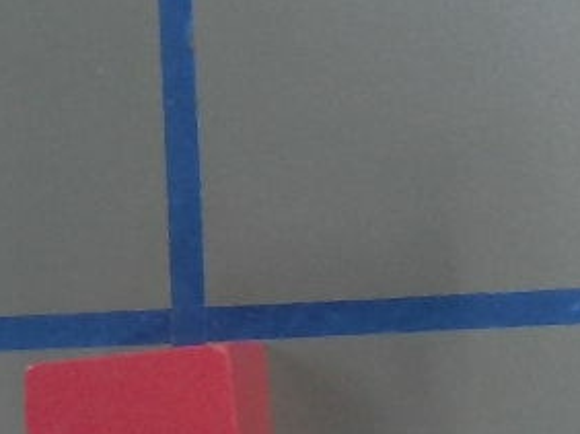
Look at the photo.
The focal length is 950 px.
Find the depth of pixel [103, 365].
~22.7 centimeters
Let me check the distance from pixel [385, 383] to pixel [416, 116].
~7.7 centimeters
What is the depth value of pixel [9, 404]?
~27.9 centimeters
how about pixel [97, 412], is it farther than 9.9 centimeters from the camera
yes
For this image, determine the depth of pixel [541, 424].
~25.8 centimeters
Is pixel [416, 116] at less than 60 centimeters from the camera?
yes
